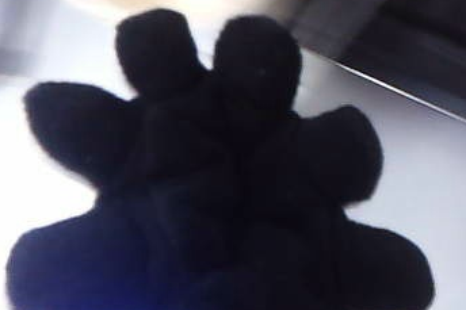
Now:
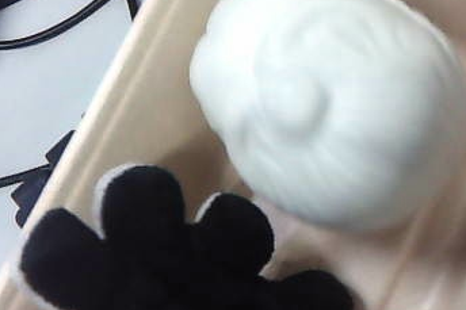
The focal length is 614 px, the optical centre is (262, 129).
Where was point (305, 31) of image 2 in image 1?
out of view
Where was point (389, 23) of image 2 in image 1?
out of view
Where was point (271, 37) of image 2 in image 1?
out of view
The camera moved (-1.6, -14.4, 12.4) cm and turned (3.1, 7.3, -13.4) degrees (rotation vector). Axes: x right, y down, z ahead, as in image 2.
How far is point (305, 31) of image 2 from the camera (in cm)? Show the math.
Same point in image 1: out of view, so can't triangulate
Estimated depth ≈ 14.1 cm
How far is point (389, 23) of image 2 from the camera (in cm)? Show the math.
Same point in image 1: out of view, so can't triangulate
Estimated depth ≈ 13.8 cm
